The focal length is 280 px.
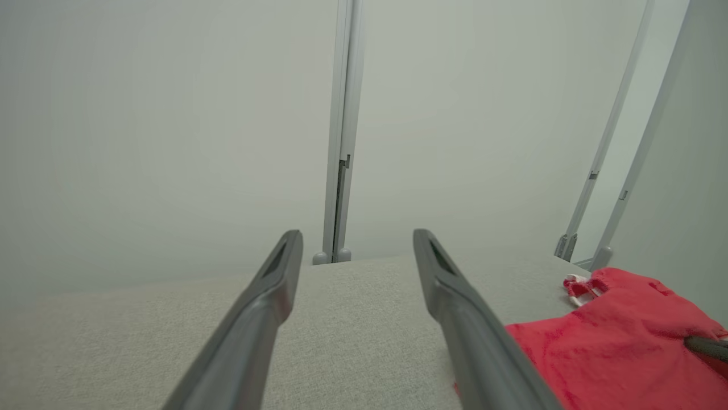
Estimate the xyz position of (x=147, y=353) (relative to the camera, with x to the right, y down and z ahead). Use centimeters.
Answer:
(-19.7, 14.2, 24.8)

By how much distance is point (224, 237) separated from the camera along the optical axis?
62.6cm

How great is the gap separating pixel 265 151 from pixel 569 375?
0.591 metres

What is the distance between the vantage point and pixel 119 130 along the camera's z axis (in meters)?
0.483

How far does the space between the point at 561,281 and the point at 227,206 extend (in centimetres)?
66.1

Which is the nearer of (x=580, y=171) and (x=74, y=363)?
(x=74, y=363)

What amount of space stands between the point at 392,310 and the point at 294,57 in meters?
0.510

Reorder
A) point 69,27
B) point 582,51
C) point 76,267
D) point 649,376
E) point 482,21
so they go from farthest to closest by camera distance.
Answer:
point 582,51, point 482,21, point 76,267, point 69,27, point 649,376

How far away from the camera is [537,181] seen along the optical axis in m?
0.949

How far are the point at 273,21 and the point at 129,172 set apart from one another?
394 mm

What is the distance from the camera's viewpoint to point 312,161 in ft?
2.139

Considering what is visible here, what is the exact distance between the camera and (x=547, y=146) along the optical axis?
0.908m

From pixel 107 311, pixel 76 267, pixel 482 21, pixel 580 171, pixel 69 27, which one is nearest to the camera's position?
pixel 107 311

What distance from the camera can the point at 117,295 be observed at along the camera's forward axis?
33.2 cm

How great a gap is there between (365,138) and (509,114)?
17.74 inches

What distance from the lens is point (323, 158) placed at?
661mm

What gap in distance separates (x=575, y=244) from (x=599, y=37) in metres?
0.758

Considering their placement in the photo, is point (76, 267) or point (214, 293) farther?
point (76, 267)

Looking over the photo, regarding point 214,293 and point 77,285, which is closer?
point 214,293

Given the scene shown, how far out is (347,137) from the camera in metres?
0.674

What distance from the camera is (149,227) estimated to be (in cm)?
55.4

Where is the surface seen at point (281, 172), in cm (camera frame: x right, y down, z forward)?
(-18.3, -5.9, 62.9)

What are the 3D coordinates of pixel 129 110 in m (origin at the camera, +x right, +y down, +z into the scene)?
(-0.413, -0.157, 0.480)
